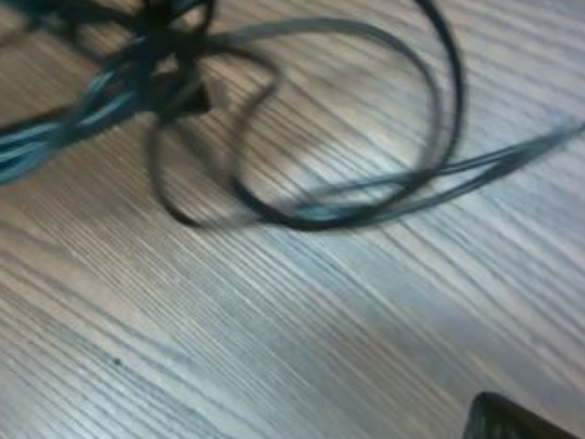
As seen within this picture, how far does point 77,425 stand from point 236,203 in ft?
0.544

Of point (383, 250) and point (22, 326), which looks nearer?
point (383, 250)

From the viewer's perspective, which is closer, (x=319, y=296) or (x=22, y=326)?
(x=319, y=296)

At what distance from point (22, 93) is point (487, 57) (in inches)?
10.64

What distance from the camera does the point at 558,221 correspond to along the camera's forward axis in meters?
0.302

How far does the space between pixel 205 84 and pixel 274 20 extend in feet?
0.170

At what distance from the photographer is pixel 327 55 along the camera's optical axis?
32.2 cm

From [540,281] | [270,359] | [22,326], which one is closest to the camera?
[540,281]

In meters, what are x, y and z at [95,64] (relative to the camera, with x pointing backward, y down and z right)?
(-0.341, -0.094, -0.119)

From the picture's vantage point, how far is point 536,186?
11.96 inches

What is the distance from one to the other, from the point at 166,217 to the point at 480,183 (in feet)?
0.543

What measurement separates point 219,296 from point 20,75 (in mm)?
192

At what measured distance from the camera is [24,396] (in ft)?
1.146

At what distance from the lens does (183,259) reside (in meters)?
0.333

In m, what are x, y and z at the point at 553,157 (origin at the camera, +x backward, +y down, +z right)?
(-0.303, -0.030, 0.121)

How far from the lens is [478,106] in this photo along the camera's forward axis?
309mm

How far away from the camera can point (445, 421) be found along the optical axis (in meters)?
0.308

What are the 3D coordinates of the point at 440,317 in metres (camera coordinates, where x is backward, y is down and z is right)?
(-0.310, 0.048, 0.071)

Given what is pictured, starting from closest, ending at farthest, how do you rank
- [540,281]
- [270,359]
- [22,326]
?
[540,281] < [270,359] < [22,326]

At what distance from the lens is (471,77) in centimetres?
31.0

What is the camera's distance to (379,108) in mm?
317

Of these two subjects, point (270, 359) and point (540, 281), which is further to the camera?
point (270, 359)

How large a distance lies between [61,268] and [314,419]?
0.171 metres
